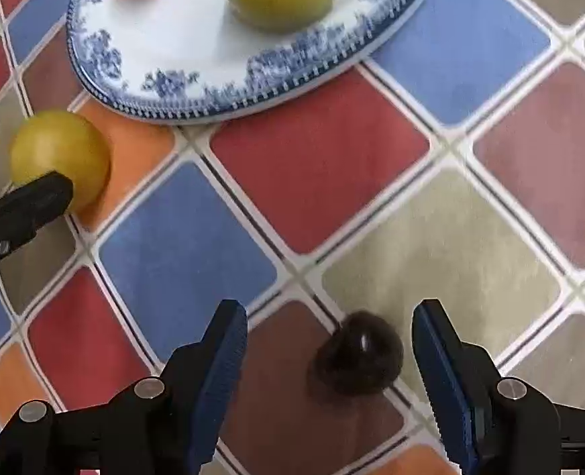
**Question:** From this vantage point, how far off is pixel [406, 123] (inches)?
**Answer:** Looks like 5.9 inches.

**Question:** Report the depth value at pixel [103, 332]. Report lengths in inches.
**Answer:** Estimated at 7.1 inches.

**Question:** Which one's nearer, pixel [78, 238] or pixel [378, 111]?
**Answer:** Pixel [378, 111] is closest.

**Question:** What's the range from the camera to pixel [184, 207] (inches)?
**Answer:** Somewhere near 6.8 inches.

**Question:** What's the camera depth reading for pixel [517, 279] (inches)?
**Answer:** That's 5.3 inches.

**Question:** quick q: pixel [126, 359] under 3 inches from the cam? Yes or no?
**Answer:** No

